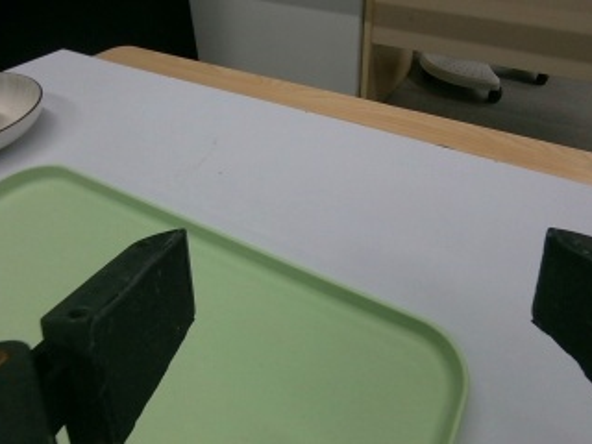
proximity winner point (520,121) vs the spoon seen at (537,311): No spoon in view
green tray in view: Yes
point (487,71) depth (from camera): 161.6 centimetres
